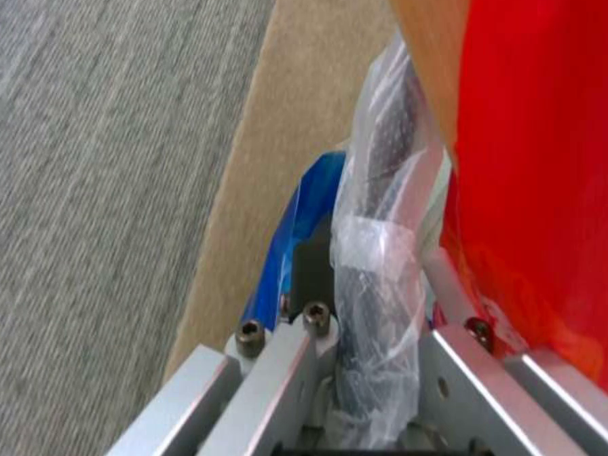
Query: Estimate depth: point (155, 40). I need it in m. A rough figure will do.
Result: ~0.44 metres.
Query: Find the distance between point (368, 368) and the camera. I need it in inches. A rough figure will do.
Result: ~4 inches.
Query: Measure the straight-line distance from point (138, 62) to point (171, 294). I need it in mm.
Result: ~236 millimetres.
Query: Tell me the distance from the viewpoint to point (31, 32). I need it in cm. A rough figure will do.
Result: ~41 centimetres.
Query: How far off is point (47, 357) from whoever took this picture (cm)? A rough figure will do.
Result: ~32 centimetres.
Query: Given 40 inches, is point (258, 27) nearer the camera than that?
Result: Yes.
